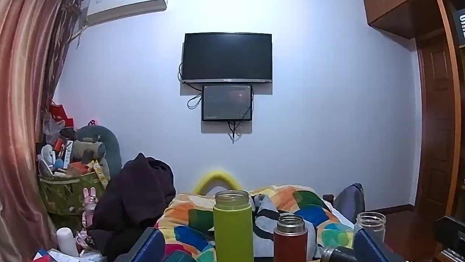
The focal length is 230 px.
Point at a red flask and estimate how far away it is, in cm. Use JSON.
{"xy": [290, 251], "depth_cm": 37.2}
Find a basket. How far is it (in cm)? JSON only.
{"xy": [71, 184], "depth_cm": 123.9}
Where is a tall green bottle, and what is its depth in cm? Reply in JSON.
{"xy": [233, 244], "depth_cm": 33.8}
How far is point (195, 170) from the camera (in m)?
1.864
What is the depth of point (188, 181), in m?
1.869
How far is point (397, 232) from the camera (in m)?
1.831
